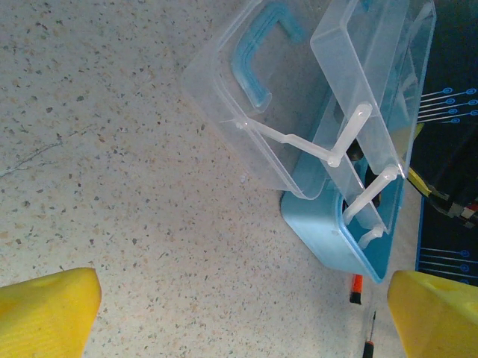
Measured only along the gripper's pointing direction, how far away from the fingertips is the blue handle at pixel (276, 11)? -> 29.5 centimeters ahead.
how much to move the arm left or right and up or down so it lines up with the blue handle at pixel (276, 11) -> Adjust 3.4 centimeters right and 9.2 centimeters up.
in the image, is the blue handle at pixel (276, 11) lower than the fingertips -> No.
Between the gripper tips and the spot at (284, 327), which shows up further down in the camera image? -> The spot at (284, 327) is further down in the camera image.
